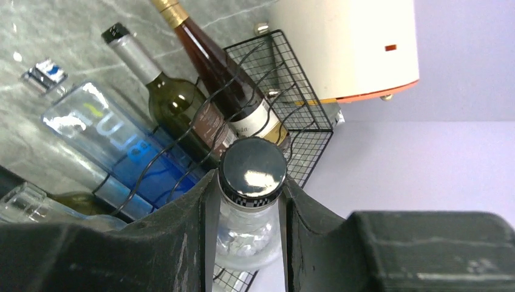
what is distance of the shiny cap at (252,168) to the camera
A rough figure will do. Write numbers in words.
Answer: One hundred eight millimetres
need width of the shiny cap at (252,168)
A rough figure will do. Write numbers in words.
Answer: Twenty-seven millimetres
